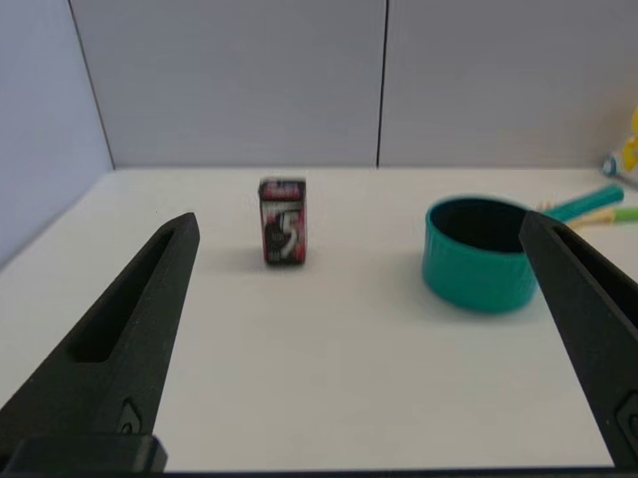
[request] How far is the spot at (262, 387) from me, looking through this camera?
[reply] 308mm
[request] What's the z-distance of the spot at (462, 55) from the camera?
[reply] 588mm
[request] Verify: the spot at (168, 382) has smaller depth from the camera than the spot at (29, 303). True or false?
[reply] True
[request] Compared with the spot at (469, 76), is the spot at (610, 281) farther from the camera? True or false?
[reply] False
[request] What depth would a depth sensor at the camera report for the spot at (553, 42)?
[reply] 575mm
